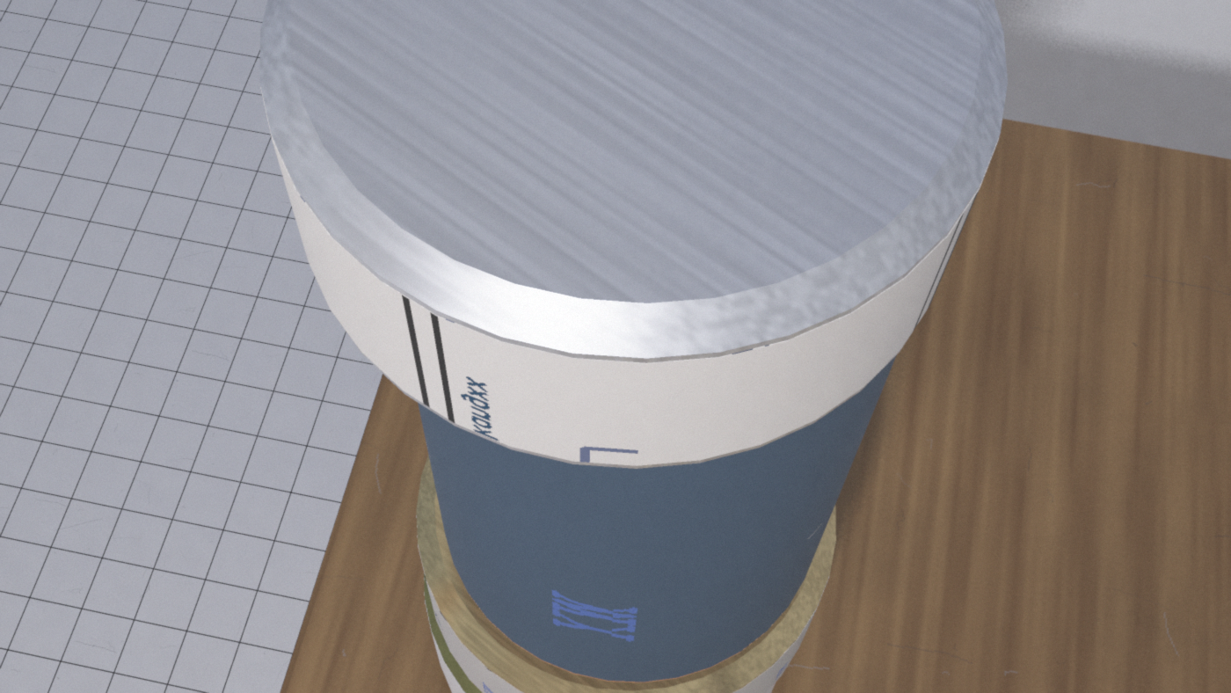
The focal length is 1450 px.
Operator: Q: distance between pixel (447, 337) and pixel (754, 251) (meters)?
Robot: 0.033m
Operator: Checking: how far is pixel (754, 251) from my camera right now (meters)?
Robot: 0.147m
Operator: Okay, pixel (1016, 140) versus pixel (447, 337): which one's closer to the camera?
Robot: pixel (447, 337)
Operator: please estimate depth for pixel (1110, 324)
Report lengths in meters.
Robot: 0.394m
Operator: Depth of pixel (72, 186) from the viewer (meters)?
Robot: 1.241m
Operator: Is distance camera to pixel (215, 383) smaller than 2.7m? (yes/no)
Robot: yes
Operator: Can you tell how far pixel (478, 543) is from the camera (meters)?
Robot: 0.237m
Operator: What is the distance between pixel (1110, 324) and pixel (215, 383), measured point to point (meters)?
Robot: 0.885m
